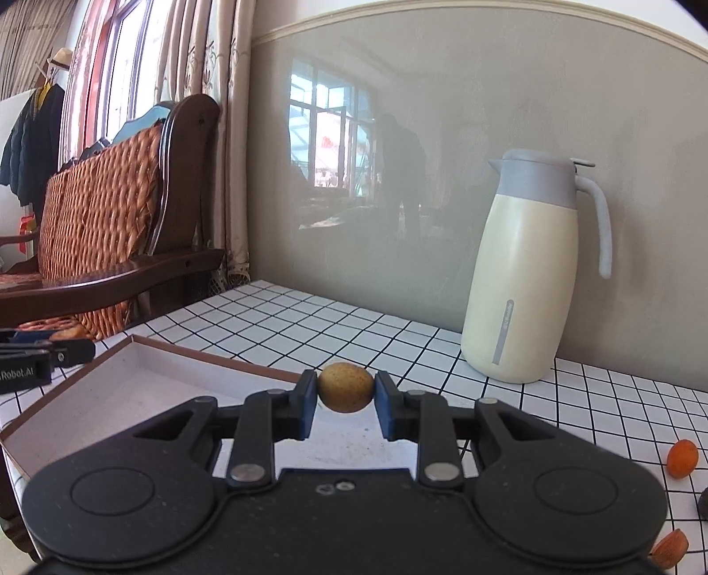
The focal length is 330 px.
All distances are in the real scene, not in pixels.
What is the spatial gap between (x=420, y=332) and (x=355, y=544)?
47.2 cm

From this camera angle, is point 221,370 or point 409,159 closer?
point 221,370

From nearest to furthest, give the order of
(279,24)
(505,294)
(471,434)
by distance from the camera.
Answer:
1. (471,434)
2. (505,294)
3. (279,24)

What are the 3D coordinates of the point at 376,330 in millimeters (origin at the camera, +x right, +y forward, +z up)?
(46, 499, -45)

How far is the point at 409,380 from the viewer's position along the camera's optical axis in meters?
0.38

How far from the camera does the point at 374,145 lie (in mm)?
526

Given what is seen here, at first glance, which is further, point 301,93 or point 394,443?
point 301,93

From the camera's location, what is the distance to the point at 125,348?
1.050 ft

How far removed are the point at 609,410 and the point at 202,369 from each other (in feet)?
1.58

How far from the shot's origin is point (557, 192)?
294 millimetres

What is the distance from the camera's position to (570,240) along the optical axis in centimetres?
30.9

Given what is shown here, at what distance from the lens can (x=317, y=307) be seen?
0.57 meters

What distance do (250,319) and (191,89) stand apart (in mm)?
570

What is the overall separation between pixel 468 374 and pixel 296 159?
50.3cm

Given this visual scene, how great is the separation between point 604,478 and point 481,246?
14.55 inches

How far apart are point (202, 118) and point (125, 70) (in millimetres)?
1571

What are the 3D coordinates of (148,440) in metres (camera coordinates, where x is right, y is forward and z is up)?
(-0.044, 0.060, -0.031)

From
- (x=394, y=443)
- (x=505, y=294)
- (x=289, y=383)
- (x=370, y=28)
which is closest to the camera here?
(x=394, y=443)

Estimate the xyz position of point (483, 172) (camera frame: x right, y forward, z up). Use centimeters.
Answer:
(21.0, 44.7, 19.6)

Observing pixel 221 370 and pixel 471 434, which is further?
pixel 221 370

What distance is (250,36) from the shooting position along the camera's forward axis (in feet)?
1.75

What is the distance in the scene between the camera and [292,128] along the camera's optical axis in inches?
23.39

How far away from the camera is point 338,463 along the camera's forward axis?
0.25 m
